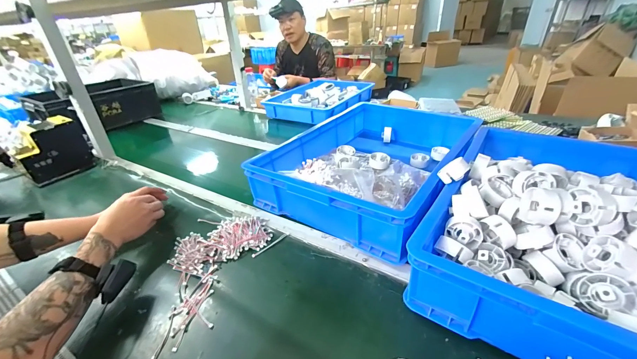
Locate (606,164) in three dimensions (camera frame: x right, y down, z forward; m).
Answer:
(0.680, -0.035, 0.650)

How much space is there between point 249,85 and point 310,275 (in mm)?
1279

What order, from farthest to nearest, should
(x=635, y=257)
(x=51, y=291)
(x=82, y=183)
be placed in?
1. (x=82, y=183)
2. (x=51, y=291)
3. (x=635, y=257)

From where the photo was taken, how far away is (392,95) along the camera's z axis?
4.671ft

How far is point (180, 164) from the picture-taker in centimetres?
200.6

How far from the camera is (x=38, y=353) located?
1.166 ft

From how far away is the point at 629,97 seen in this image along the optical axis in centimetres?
110.3

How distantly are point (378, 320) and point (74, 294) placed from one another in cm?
46.5

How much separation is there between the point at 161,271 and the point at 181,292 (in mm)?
83

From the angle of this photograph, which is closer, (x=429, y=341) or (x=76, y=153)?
(x=429, y=341)

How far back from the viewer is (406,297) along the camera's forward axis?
43.7 cm

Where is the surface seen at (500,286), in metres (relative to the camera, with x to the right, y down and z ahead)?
(0.220, 0.128, 0.333)

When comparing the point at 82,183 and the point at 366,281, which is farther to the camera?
the point at 82,183

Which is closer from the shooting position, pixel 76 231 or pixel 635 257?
pixel 635 257

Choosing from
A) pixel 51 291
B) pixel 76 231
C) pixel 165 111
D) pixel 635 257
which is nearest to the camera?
pixel 635 257

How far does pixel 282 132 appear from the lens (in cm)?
135.3

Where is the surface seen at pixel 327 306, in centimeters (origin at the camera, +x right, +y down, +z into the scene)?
(1.6, 21.2, 46.3)

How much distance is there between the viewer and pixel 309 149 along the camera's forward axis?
0.830 meters

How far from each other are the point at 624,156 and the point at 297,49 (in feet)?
5.883

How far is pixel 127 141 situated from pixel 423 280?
155.8cm

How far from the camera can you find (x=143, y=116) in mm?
1483

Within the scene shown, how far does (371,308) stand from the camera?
0.451 m

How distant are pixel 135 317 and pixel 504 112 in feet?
4.708
